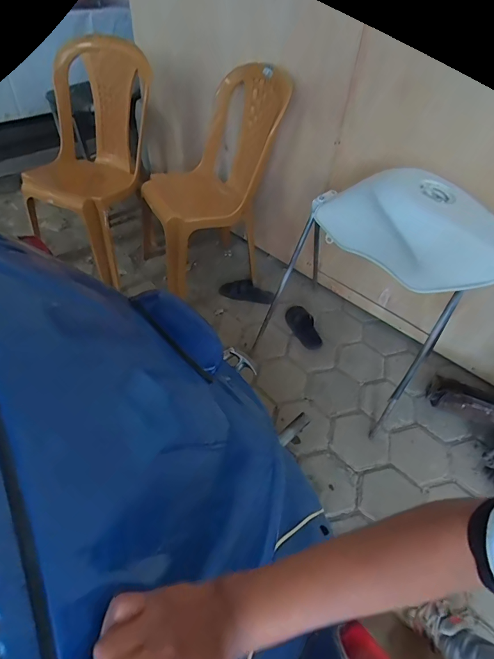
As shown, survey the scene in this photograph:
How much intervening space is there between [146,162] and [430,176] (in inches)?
77.17

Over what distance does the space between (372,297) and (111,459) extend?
3.914ft

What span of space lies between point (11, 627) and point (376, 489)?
1153mm

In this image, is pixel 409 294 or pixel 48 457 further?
pixel 409 294

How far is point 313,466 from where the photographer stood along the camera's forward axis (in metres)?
1.201

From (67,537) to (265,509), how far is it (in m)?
0.405

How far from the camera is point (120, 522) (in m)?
0.752

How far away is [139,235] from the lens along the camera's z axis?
6.311 ft

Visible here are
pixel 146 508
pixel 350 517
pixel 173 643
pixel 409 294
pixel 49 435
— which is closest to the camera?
pixel 173 643

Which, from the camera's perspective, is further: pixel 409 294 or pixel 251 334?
pixel 251 334

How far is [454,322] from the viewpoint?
1.320 metres

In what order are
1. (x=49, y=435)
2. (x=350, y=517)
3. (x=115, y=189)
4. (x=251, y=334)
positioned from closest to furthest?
(x=49, y=435), (x=350, y=517), (x=251, y=334), (x=115, y=189)

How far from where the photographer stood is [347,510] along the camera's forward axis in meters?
1.124

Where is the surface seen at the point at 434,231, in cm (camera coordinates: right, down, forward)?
(48.1, -25.1, 95.6)

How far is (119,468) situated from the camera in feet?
2.450

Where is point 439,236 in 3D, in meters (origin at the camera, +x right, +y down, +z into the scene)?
(0.498, -0.240, 0.960)

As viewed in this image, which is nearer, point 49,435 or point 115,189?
point 49,435

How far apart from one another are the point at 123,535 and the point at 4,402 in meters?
0.354

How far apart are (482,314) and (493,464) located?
48.8 cm

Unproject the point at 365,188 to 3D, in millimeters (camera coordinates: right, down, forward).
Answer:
(319, -381, 1005)

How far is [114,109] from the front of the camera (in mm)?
1660

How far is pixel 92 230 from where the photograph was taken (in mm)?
1521

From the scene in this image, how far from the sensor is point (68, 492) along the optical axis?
697 millimetres
